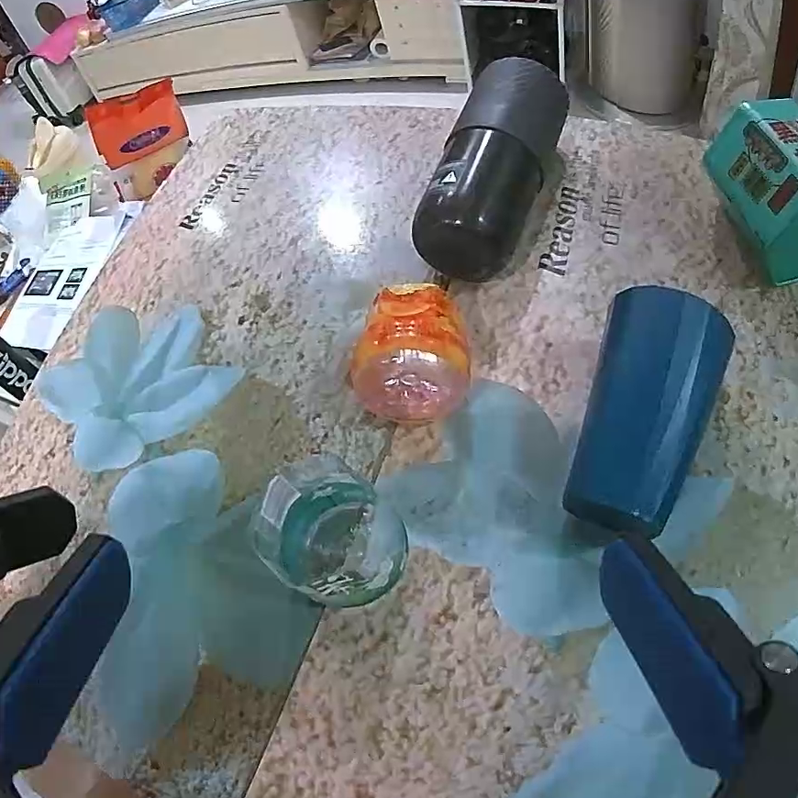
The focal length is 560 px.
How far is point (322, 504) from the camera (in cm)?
25.4
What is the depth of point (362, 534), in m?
0.252
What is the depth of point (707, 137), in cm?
132.0
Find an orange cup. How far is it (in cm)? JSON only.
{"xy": [410, 353], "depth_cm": 28.1}
